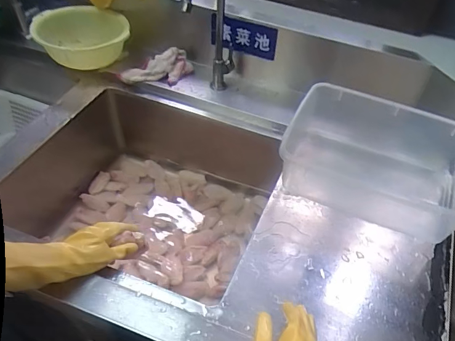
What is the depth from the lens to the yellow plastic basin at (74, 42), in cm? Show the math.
Opposite edges: (30, 34), (130, 34)
True span parallel to the image plane ≈ 25.8 cm
Apparent span = 130 - 30 = 100 px
Focal length ≈ 390 px
Distance = focal length · true span / apparent span = 390 · 25.8 / 100 = 100.6 cm
